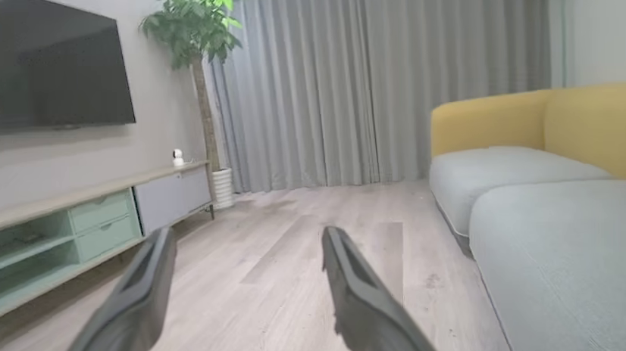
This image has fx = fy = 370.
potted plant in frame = Yes.
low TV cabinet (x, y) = column 50, row 246
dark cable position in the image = Can't see any dark cable.
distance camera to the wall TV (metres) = 1.72
